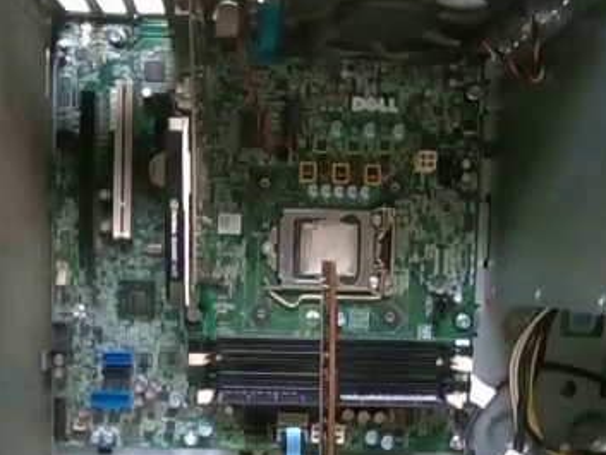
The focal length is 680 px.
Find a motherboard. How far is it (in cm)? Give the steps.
Position in the image: (220, 174)
Opposite edges: (54, 235), (476, 245)
Span in the image = √((476 − 54)² + (245 − 235)²) = 422 px
Actual span ≈ 24.5 cm
Distance from the camera = focal length × actual span / span in the image = 680 × 24.5 / 422 = 39.5 cm
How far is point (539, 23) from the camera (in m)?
0.327
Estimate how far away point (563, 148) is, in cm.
30.7
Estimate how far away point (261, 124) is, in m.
0.388
